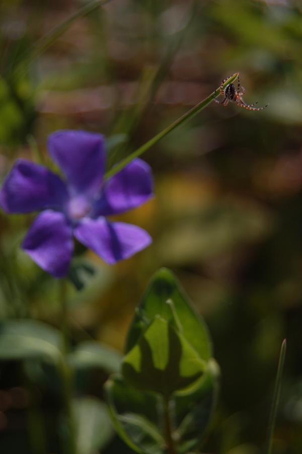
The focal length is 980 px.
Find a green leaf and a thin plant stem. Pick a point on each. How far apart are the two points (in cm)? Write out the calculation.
Green leaf: at (169, 313), depth: about 26.0 cm
Thin plant stem: at (168, 128), depth: about 25.0 cm
Gap across the image: about 4.8 cm
Depth gap = 26.0 - 25.0 = 1.0 cm
Distance = sqrt(gap across the image^2 + depth gap^2) = sqrt(4.8^2 + 1.0^2) = 4.9 cm
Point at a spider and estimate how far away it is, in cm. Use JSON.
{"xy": [235, 96], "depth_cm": 27.0}
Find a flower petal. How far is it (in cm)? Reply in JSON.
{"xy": [111, 239], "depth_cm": 28.3}
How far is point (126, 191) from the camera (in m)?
0.296
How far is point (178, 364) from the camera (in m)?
0.262
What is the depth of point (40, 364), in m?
0.351
